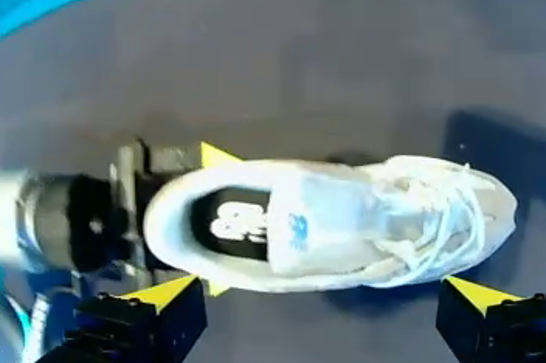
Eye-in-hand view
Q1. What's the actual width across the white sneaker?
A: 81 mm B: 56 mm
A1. A

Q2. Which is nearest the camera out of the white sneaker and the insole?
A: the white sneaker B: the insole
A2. A

